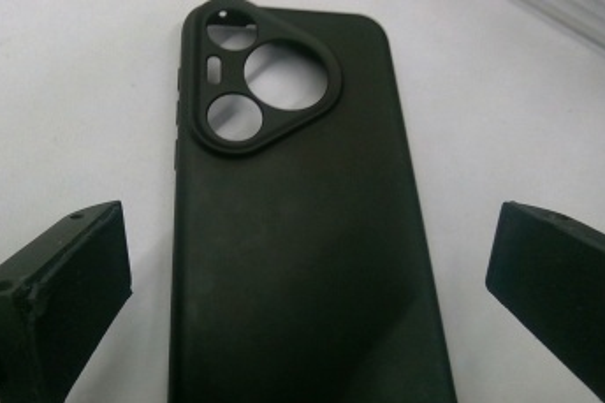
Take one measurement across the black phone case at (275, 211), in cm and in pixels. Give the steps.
True span ≈ 7.6 cm
Opposite edges: (176, 211), (419, 211)
Apparent span = 419 - 176 = 243 px
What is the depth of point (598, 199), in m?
0.143
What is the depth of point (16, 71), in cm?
13.2
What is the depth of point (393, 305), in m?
0.110
